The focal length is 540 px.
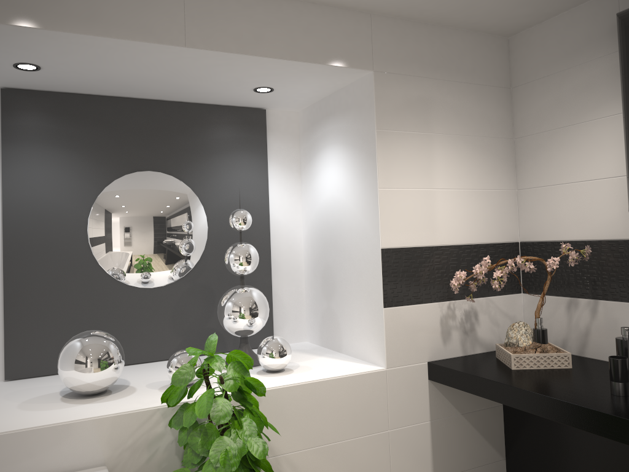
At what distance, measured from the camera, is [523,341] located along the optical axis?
99.5 inches

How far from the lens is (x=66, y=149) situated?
2.72 m

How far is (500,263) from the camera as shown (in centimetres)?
259

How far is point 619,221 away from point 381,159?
43.2 inches

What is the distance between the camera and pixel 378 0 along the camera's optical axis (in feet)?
8.10

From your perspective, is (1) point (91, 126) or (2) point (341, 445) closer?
(2) point (341, 445)

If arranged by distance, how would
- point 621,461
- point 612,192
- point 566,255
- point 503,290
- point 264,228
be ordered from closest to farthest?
point 621,461 < point 612,192 < point 566,255 < point 503,290 < point 264,228

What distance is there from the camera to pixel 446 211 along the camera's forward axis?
2.73m

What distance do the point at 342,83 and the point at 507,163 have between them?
3.28 ft

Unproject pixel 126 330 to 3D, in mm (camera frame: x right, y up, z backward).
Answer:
(-968, -580, -2799)

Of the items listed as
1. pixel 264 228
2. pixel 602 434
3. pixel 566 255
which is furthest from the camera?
pixel 264 228

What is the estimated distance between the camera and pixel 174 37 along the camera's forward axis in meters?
2.17

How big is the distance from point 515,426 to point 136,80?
253 centimetres

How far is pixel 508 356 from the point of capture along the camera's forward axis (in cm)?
246

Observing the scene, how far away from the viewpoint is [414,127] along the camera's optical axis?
105 inches

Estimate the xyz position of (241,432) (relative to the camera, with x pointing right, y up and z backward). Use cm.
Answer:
(-25, -74, -187)

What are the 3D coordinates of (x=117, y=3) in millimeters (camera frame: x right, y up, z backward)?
(-751, 816, -2076)

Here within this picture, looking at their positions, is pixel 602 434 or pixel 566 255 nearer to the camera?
pixel 602 434

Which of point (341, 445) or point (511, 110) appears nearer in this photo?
point (341, 445)

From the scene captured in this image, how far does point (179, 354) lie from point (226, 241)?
0.87m

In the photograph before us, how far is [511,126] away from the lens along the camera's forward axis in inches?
117

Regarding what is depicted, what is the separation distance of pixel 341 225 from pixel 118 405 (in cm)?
137

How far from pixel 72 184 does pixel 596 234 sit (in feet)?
8.35
